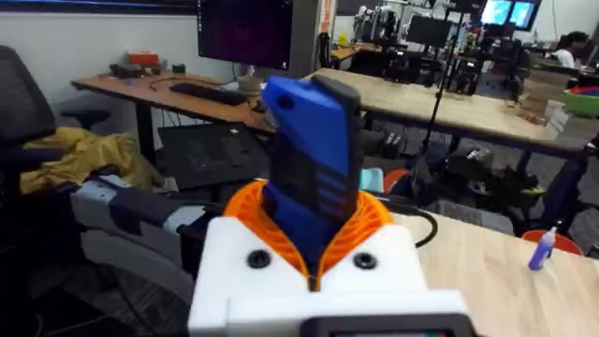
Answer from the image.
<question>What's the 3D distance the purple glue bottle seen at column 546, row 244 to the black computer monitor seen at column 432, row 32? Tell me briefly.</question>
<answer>About 426.9 cm, straight-line.</answer>
